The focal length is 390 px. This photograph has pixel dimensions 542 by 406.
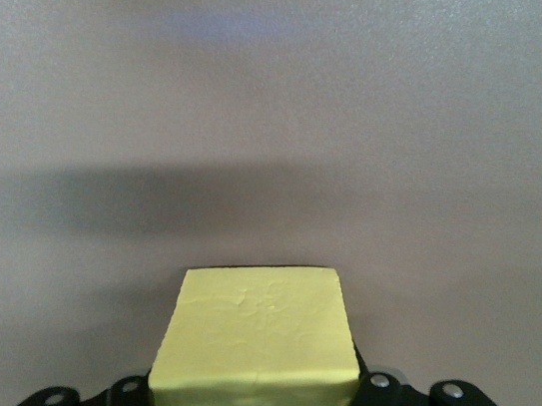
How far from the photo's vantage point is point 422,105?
145 mm

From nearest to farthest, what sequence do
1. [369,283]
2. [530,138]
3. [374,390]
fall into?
[374,390] → [530,138] → [369,283]

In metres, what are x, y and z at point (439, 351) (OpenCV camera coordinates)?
(0.080, 0.070, 0.178)

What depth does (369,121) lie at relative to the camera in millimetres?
149

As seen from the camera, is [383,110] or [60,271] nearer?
[383,110]

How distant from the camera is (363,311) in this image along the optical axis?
175 millimetres

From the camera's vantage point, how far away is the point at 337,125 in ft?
0.495

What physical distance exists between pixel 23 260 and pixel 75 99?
84 mm

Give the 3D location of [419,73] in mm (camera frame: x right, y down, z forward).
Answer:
(56, -49, 142)

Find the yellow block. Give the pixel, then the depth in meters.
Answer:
[252,344], 0.118 meters

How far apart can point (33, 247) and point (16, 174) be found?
0.035 m

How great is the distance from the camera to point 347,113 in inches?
5.87

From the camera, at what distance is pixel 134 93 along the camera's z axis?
15.7 cm

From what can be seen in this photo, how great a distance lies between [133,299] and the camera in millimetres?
187

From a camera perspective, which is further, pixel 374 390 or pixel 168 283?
pixel 168 283

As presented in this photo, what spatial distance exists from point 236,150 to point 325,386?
0.094 metres

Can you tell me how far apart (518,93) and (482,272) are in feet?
0.248

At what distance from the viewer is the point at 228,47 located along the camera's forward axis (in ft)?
0.482
